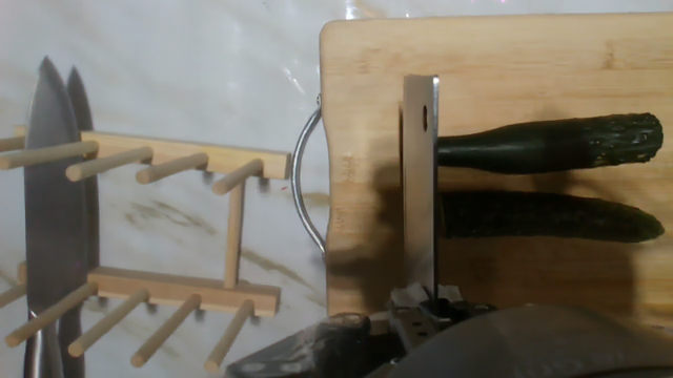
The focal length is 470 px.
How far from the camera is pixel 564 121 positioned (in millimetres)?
328

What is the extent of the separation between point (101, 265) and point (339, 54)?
0.262 m

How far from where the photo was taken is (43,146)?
34.3 centimetres

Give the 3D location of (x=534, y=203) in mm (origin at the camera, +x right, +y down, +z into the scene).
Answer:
(133, 8, 333)

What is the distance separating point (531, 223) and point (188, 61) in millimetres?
280

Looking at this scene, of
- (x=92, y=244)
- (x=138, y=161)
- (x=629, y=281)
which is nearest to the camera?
(x=138, y=161)

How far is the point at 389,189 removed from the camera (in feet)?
1.182

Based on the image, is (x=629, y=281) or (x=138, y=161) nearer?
(x=138, y=161)

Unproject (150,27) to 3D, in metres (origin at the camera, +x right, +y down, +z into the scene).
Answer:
(-0.147, -0.125, 0.364)

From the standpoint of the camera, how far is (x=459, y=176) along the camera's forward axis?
35.6 cm

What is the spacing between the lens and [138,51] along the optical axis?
1.206 feet

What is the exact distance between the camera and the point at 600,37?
0.335 metres

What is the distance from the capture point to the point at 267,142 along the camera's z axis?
0.376 m

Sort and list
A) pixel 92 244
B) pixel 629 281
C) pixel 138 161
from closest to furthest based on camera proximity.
pixel 138 161 → pixel 629 281 → pixel 92 244

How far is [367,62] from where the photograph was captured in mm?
344

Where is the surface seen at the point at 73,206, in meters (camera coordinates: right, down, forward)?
(-0.203, 0.011, 0.359)

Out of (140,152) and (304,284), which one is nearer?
(140,152)

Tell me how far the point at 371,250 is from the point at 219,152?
0.453 feet

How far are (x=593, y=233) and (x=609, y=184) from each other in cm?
4.3

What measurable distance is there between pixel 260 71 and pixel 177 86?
6.6cm

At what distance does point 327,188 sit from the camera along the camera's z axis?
0.379 meters

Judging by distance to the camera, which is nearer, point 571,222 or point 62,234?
point 571,222

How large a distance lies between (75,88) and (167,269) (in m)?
0.160
